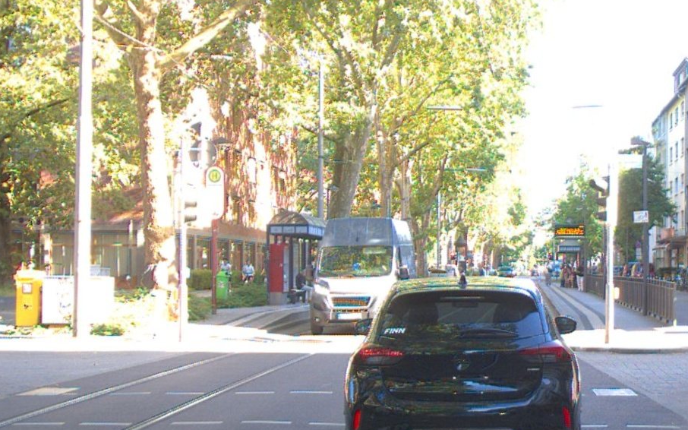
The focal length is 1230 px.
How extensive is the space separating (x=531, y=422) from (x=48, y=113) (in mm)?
40702

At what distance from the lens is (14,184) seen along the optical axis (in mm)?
49904

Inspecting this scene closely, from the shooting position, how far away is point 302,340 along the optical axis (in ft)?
84.6

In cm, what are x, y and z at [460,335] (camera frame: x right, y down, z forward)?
(77, 76, 813)

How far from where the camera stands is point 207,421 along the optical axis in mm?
12456

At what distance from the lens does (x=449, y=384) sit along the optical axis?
803 cm

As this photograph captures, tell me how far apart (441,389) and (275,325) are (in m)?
22.0

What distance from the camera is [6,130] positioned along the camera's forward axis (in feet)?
144

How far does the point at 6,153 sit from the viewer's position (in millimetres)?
49943

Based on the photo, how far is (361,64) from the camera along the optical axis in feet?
184

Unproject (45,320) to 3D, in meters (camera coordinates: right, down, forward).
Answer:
(-6.71, 2.29, 28.90)

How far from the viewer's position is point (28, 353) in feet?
74.8

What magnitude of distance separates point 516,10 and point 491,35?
11290 millimetres

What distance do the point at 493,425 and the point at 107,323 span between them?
21433 mm

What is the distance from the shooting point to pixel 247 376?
17.8 m

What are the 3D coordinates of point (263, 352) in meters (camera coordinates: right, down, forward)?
(-1.43, 2.37, 22.37)

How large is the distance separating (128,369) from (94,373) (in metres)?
0.85
